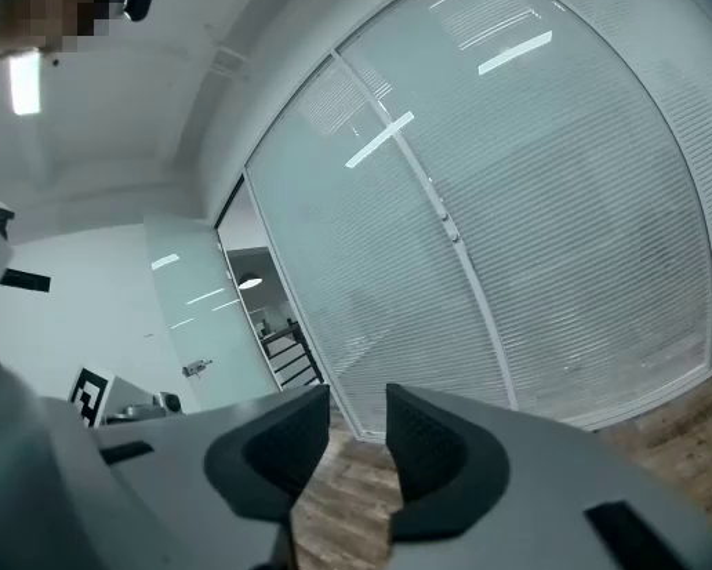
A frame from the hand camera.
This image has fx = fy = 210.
The point at (359,382) and the point at (207,152): which is further from the camera?
a: the point at (359,382) b: the point at (207,152)
b: the point at (207,152)
The point at (240,319) and the point at (290,396): which is further from the camera?
a: the point at (240,319) b: the point at (290,396)
a: the point at (240,319)
The point at (309,323) and the point at (253,293): which is further from the camera?
a: the point at (309,323) b: the point at (253,293)
b: the point at (253,293)
is the point at (236,158) further away than 3 m from cam
a: Yes b: No
b: No
The point at (359,382) to the point at (240,319), how far?
a: 0.43 m b: 1.68 m c: 0.85 m
b: 1.68 m
Please give distance of the point at (309,323) from the point at (207,152).
a: 2.67 m b: 1.33 m
a: 2.67 m
